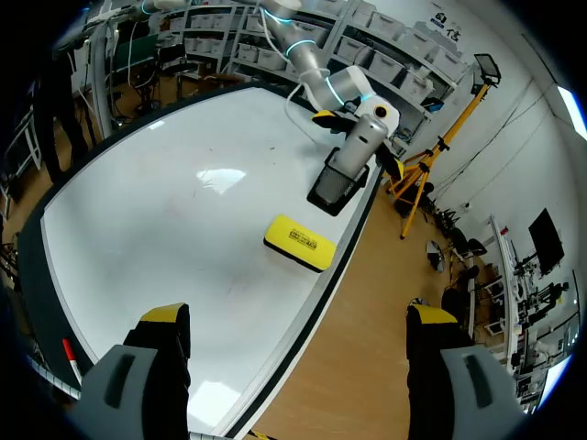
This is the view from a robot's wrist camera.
Which one is closer to the lens, the surface at <393, 281> or the surface at <150, 173>, in this image? -> The surface at <150, 173>
Compute the depth of the surface at <255, 297> in camera coordinates. -> Around 254 mm
Is it the surface at <234, 111> or the surface at <326, 198> that's farther from the camera? -> The surface at <234, 111>
How far does the surface at <326, 188> lie from the point of view of this shot? -> Around 343 mm
Tell me the distance from the viewpoint to the surface at <147, 257>. -> Around 222 mm
If you measured straight from the surface at <326, 198> to the surface at <326, 188> with a ruler, what would you get? -> Around 22 mm
Can you estimate how far the surface at <147, 257> is from the surface at <393, 281>? -> Around 1536 mm
